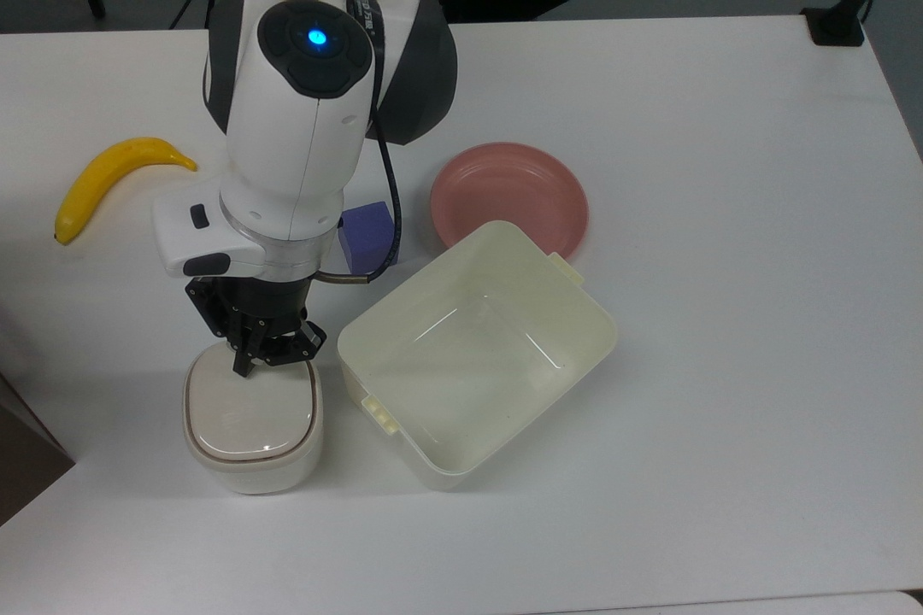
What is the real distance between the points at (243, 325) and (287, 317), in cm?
5.4
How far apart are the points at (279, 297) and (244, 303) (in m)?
0.028
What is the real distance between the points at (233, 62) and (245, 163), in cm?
6.9
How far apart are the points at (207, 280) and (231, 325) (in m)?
0.043
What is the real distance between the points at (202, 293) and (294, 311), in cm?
9.5
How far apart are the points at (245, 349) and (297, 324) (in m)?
0.076
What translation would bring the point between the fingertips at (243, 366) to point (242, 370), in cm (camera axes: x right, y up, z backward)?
0.1, -0.3, 1.4
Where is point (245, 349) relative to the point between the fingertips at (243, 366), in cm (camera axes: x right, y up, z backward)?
0.9, 1.8, 4.2
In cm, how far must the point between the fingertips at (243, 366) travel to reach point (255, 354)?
4.9
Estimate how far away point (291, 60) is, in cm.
43.0
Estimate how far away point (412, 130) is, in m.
0.565
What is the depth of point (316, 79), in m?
0.431
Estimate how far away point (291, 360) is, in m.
0.658
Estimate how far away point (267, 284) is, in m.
0.566
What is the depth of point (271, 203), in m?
0.493
